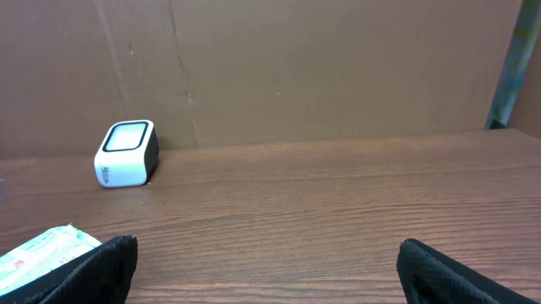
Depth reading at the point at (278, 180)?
48.7 cm

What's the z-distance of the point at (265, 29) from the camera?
53.5 cm

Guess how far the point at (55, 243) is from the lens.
22.0 cm

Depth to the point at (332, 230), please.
36.1 cm

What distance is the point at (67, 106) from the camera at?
61.0 cm

